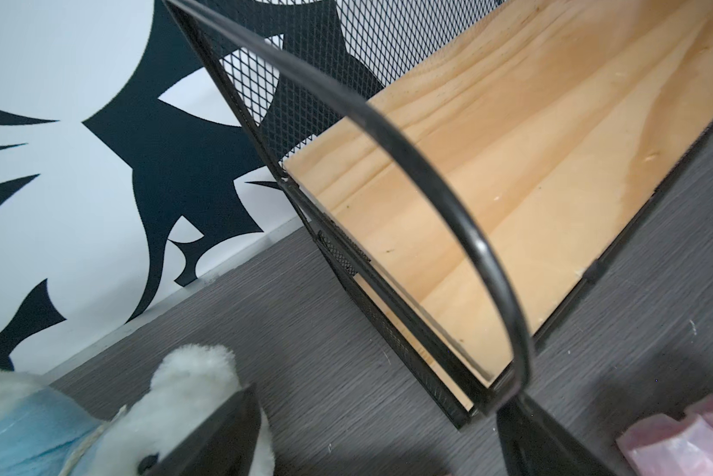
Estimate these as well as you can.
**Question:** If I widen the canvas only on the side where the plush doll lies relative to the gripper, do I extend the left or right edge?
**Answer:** left

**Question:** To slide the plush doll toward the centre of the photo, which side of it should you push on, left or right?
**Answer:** left

